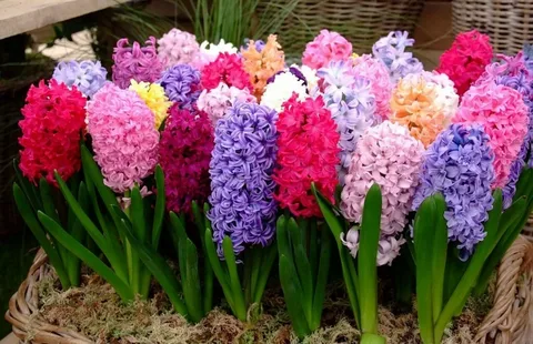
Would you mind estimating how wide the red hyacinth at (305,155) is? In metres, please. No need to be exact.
0.05 metres
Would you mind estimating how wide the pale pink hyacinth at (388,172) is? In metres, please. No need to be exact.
0.06 metres
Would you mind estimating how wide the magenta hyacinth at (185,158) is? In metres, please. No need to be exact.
0.05 metres
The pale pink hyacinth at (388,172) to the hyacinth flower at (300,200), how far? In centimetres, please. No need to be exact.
8 centimetres
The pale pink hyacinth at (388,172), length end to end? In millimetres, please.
122 millimetres
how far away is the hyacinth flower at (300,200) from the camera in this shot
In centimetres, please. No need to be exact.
104 centimetres
